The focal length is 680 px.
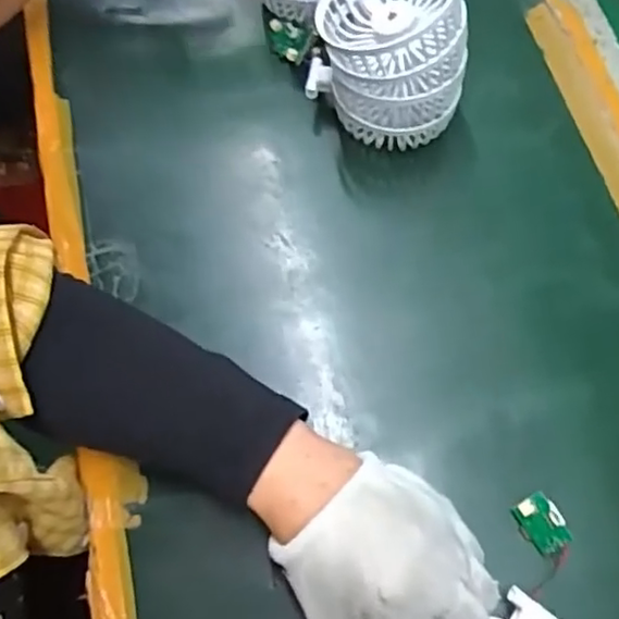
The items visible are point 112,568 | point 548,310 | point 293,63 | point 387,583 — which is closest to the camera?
point 387,583

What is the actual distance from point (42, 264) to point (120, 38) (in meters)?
0.239

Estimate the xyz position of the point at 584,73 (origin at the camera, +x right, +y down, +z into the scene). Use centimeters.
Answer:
(20.5, -17.6, 49.0)

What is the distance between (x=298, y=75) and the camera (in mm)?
494

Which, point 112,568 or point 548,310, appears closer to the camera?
point 112,568

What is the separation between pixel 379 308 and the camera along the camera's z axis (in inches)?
17.17

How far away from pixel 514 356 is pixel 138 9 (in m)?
0.388

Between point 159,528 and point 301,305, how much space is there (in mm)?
156

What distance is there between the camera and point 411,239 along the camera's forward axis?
0.458 m

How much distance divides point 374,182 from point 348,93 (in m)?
0.066

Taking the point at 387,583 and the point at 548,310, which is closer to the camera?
the point at 387,583

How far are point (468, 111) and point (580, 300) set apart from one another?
16.1cm

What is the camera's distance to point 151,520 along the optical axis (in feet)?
1.274

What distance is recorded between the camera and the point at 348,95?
447 mm

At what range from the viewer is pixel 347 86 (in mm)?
435

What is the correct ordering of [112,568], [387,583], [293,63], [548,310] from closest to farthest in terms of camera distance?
[387,583] < [112,568] < [548,310] < [293,63]

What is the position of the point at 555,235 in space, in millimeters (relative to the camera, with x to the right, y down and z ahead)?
(167, -50, 451)

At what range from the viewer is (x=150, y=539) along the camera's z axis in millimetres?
385

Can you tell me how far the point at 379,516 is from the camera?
318 mm

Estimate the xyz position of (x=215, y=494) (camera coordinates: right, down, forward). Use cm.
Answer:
(-5.1, 10.2, 38.2)

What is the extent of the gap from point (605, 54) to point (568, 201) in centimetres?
13.2

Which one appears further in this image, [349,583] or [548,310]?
[548,310]

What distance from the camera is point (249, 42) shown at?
0.523 metres
